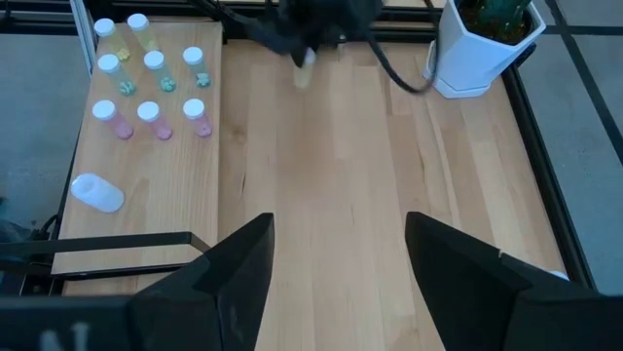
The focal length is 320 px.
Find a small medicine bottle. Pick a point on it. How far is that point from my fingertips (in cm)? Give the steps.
Where the fingertips would meet: pixel (341, 227), depth ≈ 10.9 cm
Small medicine bottle: pixel (148, 111), depth ≈ 39.8 cm
Forward = object depth - fingertip depth = 39.8 - 10.9 = 28.9 cm
Right of the fingertips ≈ -21.7 cm
Down from the fingertips ≈ -9.7 cm
Total distance = √(forward² + right² + down²) = √(28.9² + (-21.7)² + (-9.7)²) = 37.4 cm
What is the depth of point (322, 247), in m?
0.457
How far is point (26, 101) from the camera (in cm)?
144.3
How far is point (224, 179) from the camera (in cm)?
48.5
